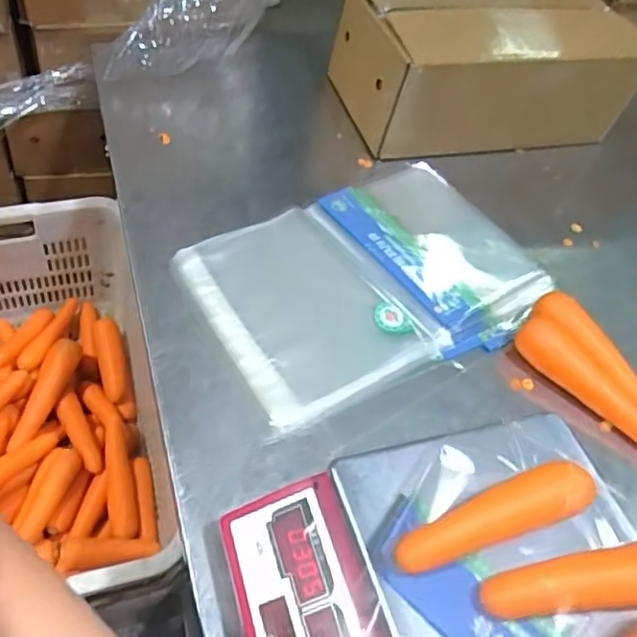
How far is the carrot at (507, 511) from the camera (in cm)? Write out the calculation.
Edges: (393, 557), (593, 477)
True size ≈ 16.0 cm
Apparent size = √((593 − 393)² + (557 − 477)²) = 215 px
Focal length ≈ 610 px
Depth = focal length × true size / apparent size = 610 × 16.0 / 215 = 45.4 cm
